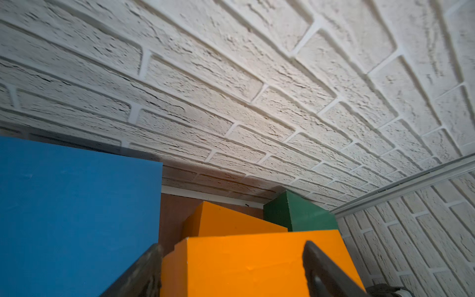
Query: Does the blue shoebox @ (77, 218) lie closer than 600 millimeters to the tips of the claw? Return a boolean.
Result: true
